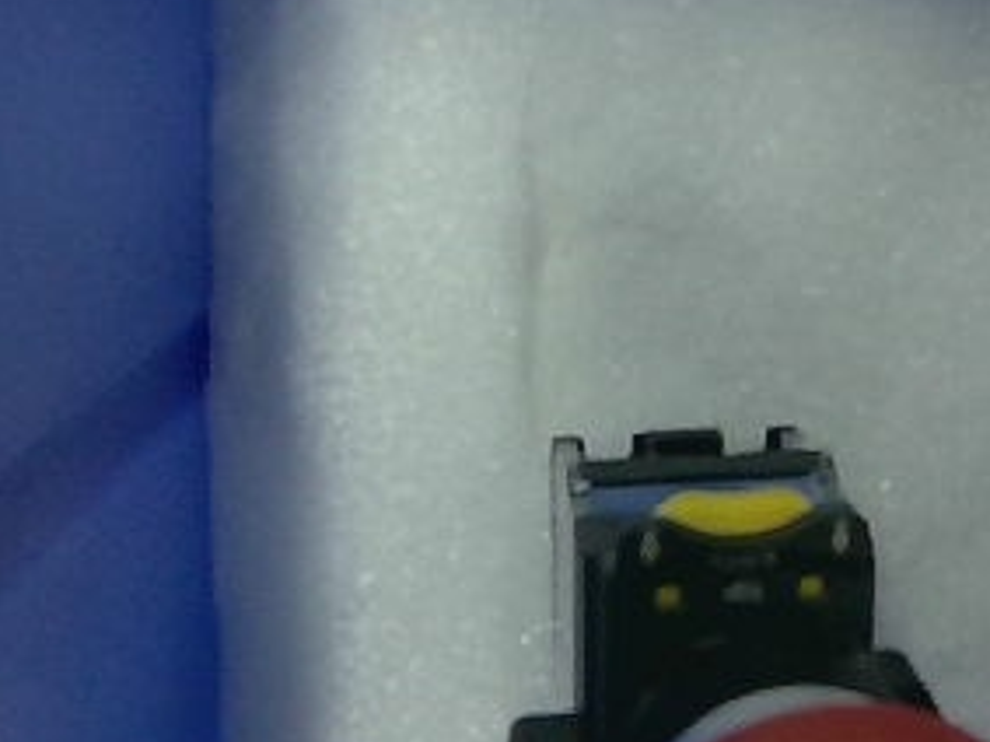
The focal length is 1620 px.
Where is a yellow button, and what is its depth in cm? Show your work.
Position in the image: (757, 512)
Edges: (659, 516), (809, 510)
Span in pixels = sqrt((809 - 659)^2 + (516 - 510)^2) = 150 px
Real span ≈ 1.5 cm
Distance = focal length * real span / span in pixels = 1620 * 1.5 / 150 = 16.2 cm
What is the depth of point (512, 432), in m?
0.195
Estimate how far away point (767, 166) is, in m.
0.187
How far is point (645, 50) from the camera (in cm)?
18.5
